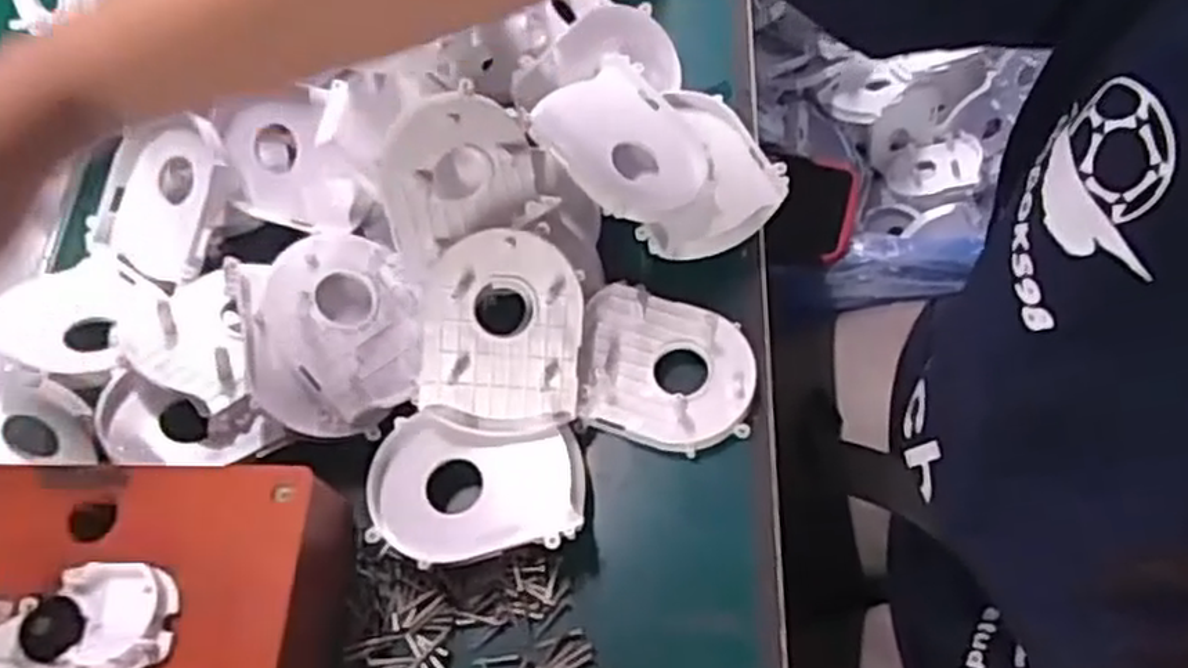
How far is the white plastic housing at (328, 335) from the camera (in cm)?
40.6
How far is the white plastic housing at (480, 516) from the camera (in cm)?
38.7
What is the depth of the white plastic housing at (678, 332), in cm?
41.9
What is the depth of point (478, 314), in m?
0.381
